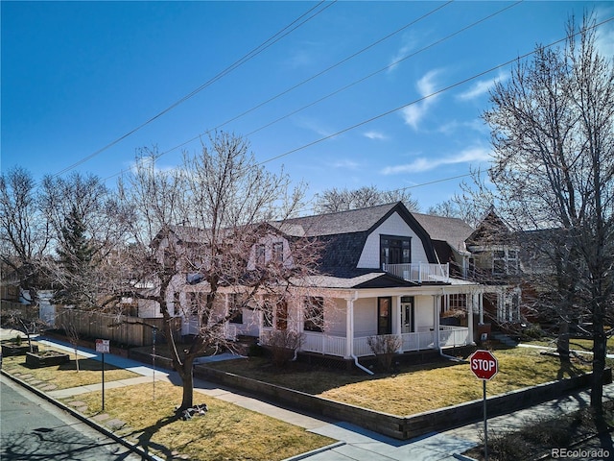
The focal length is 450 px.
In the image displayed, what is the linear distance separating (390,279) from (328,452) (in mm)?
10110

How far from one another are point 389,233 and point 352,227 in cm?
196

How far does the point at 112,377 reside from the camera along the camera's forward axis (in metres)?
17.5

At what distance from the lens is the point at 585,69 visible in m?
12.3

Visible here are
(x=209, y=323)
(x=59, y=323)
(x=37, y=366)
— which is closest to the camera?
(x=209, y=323)

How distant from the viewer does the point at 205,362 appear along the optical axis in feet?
64.0

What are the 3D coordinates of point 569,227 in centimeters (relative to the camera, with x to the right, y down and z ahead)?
(714, -9, 1212)

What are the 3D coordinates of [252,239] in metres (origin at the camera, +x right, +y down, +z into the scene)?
(-1.51, 0.25, 12.38)

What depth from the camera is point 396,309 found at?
20.1 meters

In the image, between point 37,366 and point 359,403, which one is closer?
point 359,403

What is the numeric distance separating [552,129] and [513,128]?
1.21m

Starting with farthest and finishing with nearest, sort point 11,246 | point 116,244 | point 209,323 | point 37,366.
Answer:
point 11,246 → point 37,366 → point 116,244 → point 209,323

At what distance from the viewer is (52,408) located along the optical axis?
1373cm

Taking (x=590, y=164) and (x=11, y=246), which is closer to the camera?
(x=590, y=164)

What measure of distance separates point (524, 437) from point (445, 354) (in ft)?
33.5

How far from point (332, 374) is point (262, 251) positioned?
5.93m

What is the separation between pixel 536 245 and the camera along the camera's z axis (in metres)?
12.8

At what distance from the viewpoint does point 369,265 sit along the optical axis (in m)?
21.3

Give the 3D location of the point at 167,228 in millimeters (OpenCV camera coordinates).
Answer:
(-3822, -66, 12188)

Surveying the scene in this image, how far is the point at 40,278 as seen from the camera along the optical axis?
3100 centimetres

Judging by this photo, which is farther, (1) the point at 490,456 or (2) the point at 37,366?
(2) the point at 37,366

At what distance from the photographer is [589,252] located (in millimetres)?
11422

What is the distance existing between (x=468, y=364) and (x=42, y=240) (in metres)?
34.6
